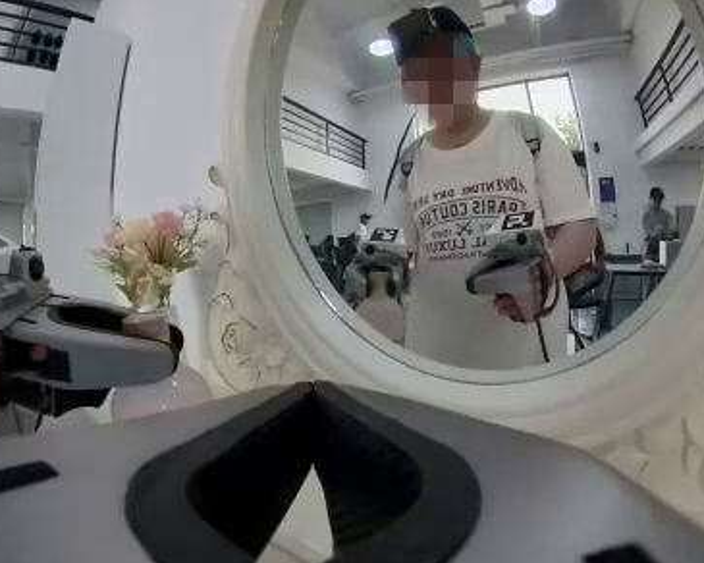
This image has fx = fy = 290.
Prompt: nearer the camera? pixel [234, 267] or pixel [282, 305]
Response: pixel [282, 305]

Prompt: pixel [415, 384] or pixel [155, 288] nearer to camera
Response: pixel [415, 384]

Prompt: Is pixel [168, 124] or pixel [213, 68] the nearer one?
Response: pixel [213, 68]

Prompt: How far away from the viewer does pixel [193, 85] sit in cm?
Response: around 39.5cm

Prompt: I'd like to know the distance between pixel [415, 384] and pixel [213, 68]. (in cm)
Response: around 51.3cm

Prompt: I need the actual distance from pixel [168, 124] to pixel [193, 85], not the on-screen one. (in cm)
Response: around 12.2cm

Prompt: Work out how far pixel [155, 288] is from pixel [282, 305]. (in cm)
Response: around 20.3cm

